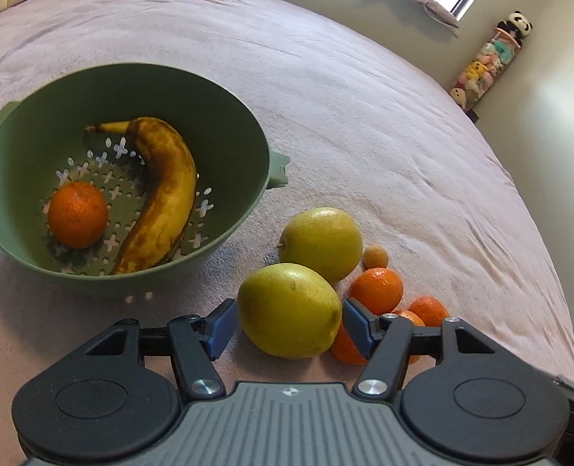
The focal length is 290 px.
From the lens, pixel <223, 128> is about 21.4 cm away.
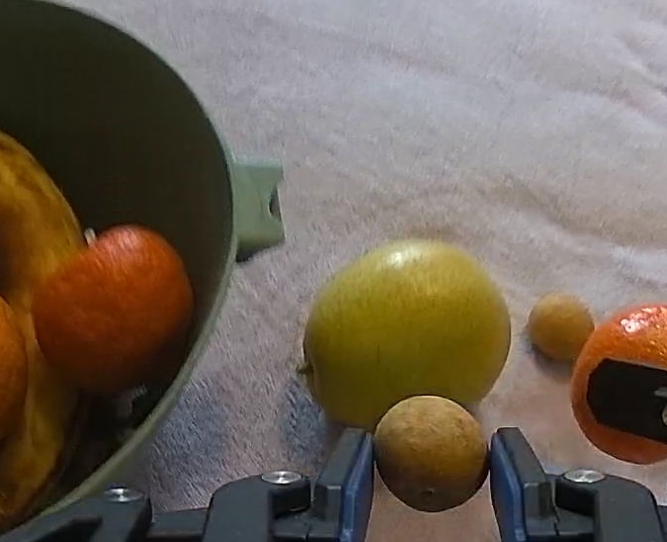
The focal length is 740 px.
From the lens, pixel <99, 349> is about 18.4 cm away.
